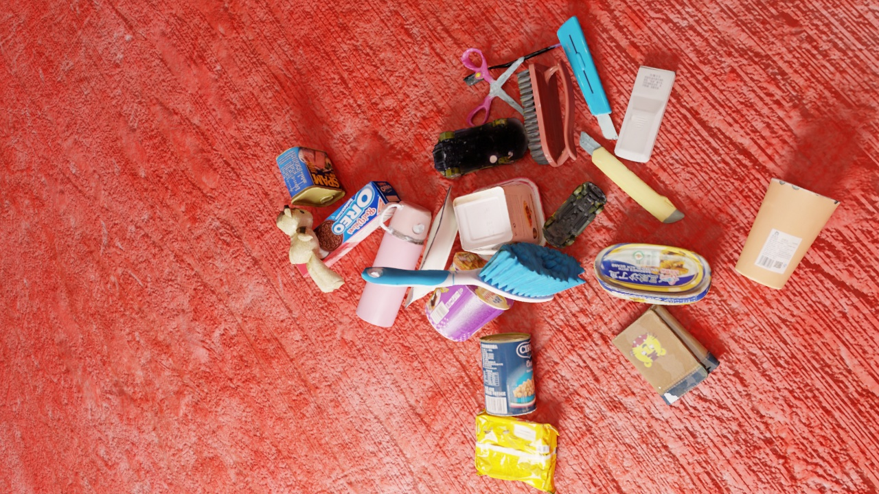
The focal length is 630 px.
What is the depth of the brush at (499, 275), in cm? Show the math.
Opposite edges: (369, 267), (565, 289)
Actual span across the line of sight ≈ 26.0 cm
Span in the image = √((565 - 369)² + (289 - 267)²) = 197 px
Depth = focal length · actual span / span in the image = 630 · 26.0 / 197 = 83.1 cm
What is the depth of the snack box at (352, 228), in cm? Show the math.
Opposite edges: (322, 260), (398, 195)
Actual span across the line of sight ≈ 16.6 cm
Span in the image = √((398 - 322)² + (260 - 195)²) = 100 px
Depth = focal length · actual span / span in the image = 630 · 16.6 / 100 = 104.6 cm
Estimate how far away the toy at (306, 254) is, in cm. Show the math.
Opposite edges: (285, 205), (328, 292)
Actual span across the line of sight ≈ 15.7 cm
Span in the image = √((328 - 285)² + (292 - 205)²) = 97 px
Depth = focal length · actual span / span in the image = 630 · 15.7 / 97 = 102.0 cm
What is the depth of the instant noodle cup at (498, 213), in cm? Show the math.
Opposite edges: (457, 229), (542, 207)
Actual span across the line of sight ≈ 12.5 cm
Span in the image = √((542 - 457)² + (229 - 207)²) = 88 px
Depth = focal length · actual span / span in the image = 630 · 12.5 / 88 = 89.5 cm
